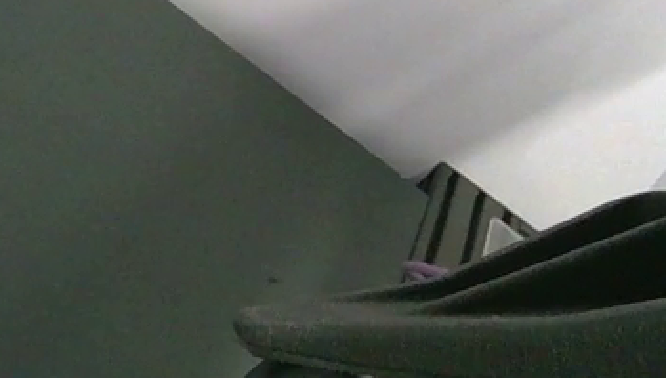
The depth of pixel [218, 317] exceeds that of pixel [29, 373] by 9 centimetres.
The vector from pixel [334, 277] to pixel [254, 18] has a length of 25 centimetres.
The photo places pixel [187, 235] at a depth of 52 centimetres.
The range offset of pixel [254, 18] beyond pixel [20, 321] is 27 centimetres.
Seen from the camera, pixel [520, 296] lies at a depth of 12 centimetres.
